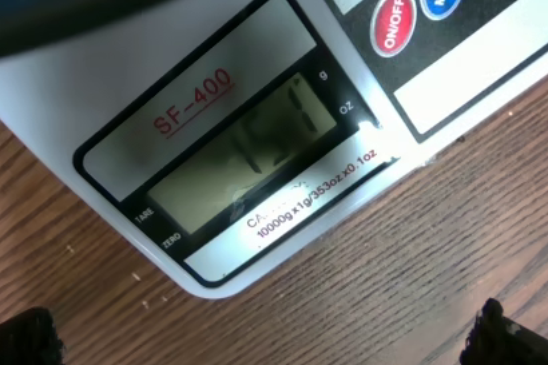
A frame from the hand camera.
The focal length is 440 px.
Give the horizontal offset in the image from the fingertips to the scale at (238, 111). Left: 0.8 cm
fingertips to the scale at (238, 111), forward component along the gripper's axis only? 3.5 cm
